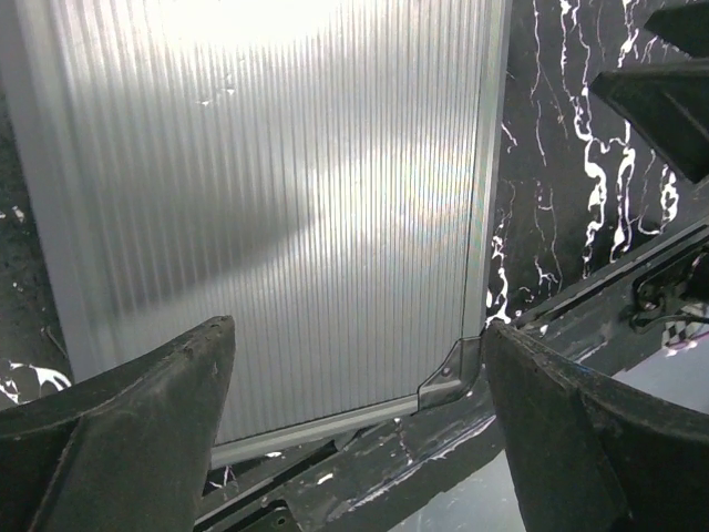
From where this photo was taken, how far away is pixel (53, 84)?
163 millimeters
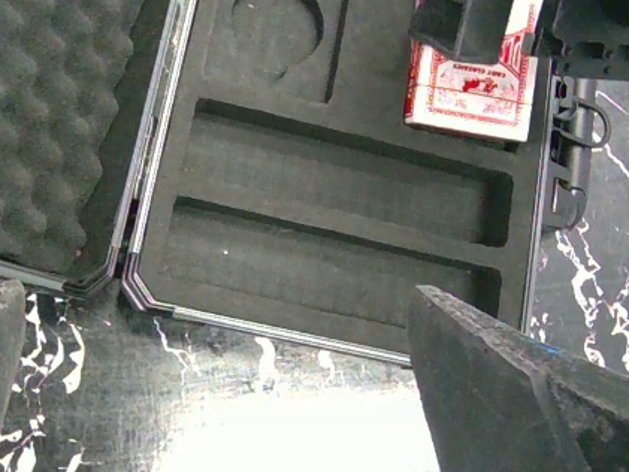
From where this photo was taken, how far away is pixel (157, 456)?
337 millimeters
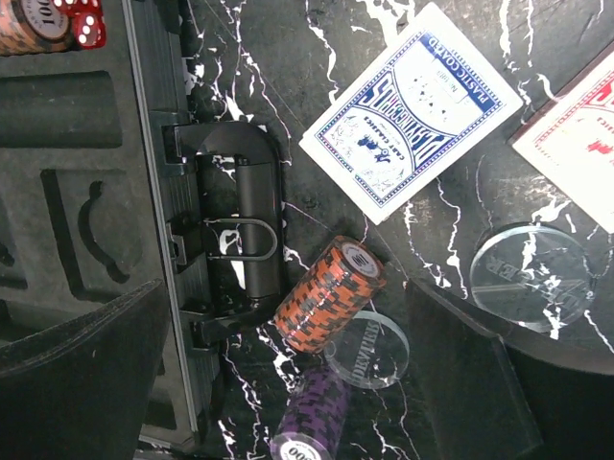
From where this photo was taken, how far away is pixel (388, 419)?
307 millimeters
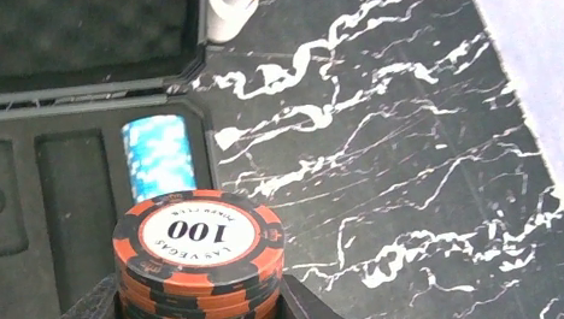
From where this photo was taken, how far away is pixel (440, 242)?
440 millimeters
